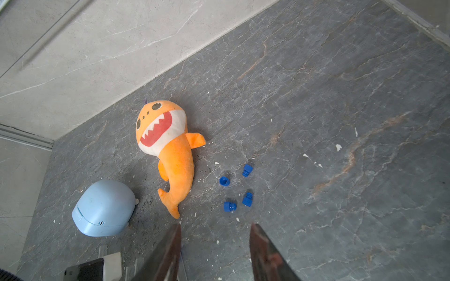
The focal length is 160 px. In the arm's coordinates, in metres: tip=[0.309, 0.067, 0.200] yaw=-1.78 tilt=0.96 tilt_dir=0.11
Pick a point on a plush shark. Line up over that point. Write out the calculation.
Plush shark: pixel (170, 146)
Where the gripper would land: (265, 223)
Error right in the picture: about -0.150 m
Error up in the picture: about 0.122 m
Picture right, in the arm's axes = (cos(yaw), sin(yaw)) = (cos(-1.78), sin(-1.78)) = (-0.208, -0.978)
Picture up, in the arm's axes = (-sin(yaw), cos(yaw)) = (0.978, -0.208)
Move = error right * picture right + error up * picture up = -0.150 * (-0.208, -0.978) + 0.122 * (0.978, -0.208) = (0.151, 0.121) m
Target = tip + move = (0.309, 0.067) + (0.151, 0.121) = (0.460, 0.188) m
Distance to move = sqrt(0.151^2 + 0.121^2) = 0.193 m
Already lined up (within 0.02 m)? 0.193 >= 0.02, so no
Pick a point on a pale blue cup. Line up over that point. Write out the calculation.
Pale blue cup: pixel (104, 209)
Where the gripper would land: (265, 223)
Error right in the picture: about -0.283 m
Error up in the picture: about 0.019 m
Picture right, in the arm's axes = (cos(yaw), sin(yaw)) = (cos(-1.78), sin(-1.78)) = (-0.208, -0.978)
Picture up, in the arm's axes = (-sin(yaw), cos(yaw)) = (0.978, -0.208)
Move = error right * picture right + error up * picture up = -0.283 * (-0.208, -0.978) + 0.019 * (0.978, -0.208) = (0.077, 0.273) m
Target = tip + move = (0.309, 0.067) + (0.077, 0.273) = (0.386, 0.340) m
Distance to move = sqrt(0.077^2 + 0.273^2) = 0.284 m
Already lined up (within 0.02 m)? 0.284 >= 0.02, so no
